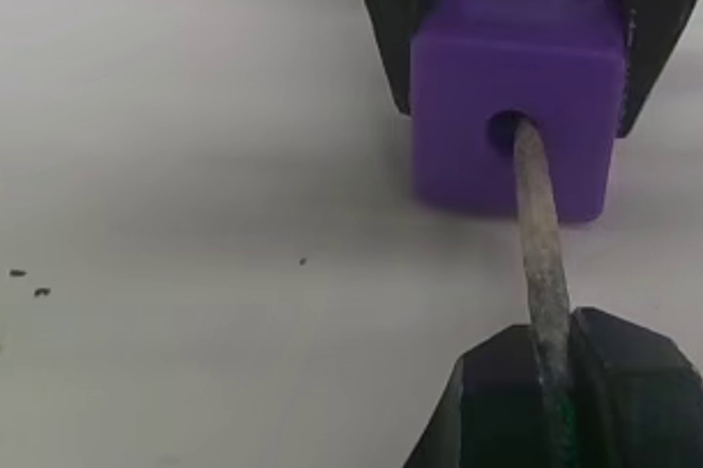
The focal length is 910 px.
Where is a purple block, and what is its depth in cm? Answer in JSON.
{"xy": [517, 38], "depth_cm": 12.3}
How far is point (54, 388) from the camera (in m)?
0.116
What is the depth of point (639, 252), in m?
0.133
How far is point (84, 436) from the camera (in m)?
0.111
